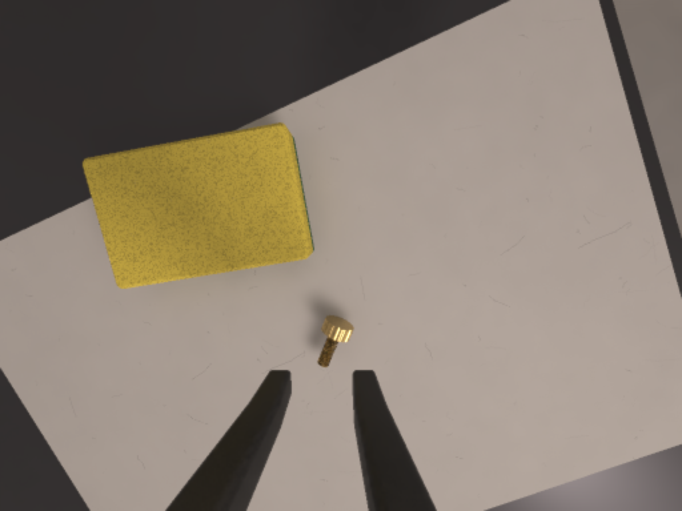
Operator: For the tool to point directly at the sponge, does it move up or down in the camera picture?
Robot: up
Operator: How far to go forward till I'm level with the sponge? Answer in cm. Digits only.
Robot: 4.1
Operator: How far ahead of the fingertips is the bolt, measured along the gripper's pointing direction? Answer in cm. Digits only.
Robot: 4.7
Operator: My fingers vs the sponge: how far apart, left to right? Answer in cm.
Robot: left by 6.8
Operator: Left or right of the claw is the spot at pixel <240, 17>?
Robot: left
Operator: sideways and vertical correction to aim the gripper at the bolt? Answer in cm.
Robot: right by 0.5 and up by 0.3
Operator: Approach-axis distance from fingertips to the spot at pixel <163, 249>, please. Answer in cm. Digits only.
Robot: 4.2
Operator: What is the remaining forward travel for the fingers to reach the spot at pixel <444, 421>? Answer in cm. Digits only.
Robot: 6.6
